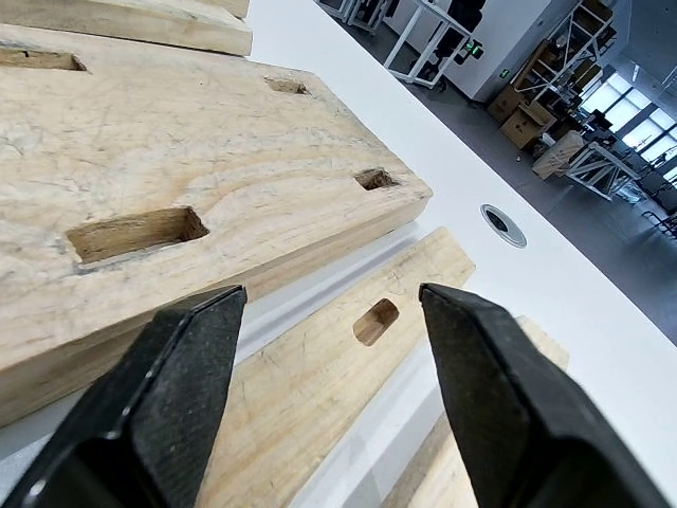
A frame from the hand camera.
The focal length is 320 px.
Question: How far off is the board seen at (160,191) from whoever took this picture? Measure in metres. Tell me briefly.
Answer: About 0.109 m from the camera.

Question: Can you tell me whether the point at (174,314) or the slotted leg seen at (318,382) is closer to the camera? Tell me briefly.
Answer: It looks like the point at (174,314) is nearer.

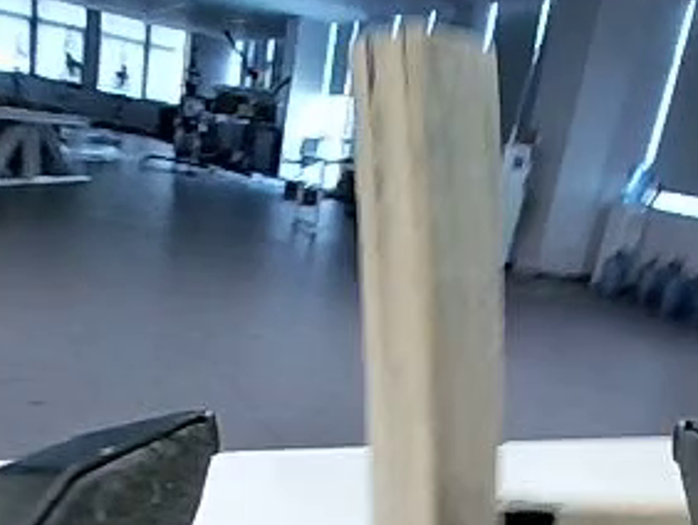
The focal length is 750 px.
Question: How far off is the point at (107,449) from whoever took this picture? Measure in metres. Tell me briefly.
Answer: About 0.080 m from the camera.

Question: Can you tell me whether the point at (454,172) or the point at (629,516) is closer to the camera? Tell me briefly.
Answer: It looks like the point at (454,172) is nearer.

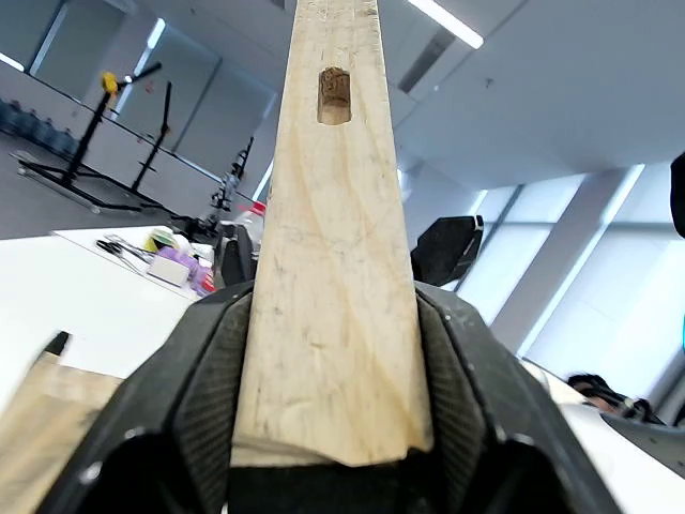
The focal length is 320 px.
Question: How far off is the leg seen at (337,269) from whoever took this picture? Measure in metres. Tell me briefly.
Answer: About 0.082 m from the camera.

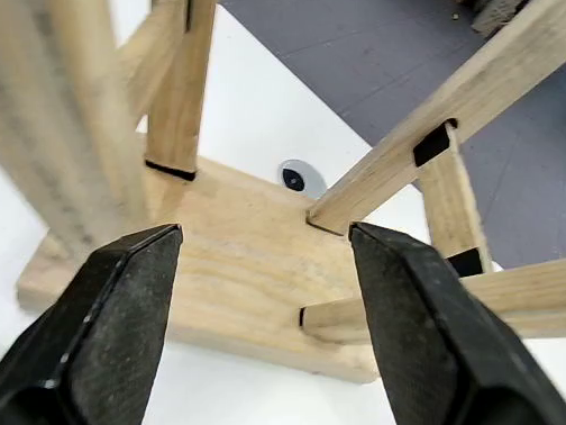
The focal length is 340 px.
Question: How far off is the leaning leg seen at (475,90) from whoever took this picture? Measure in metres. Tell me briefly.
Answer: About 0.187 m from the camera.

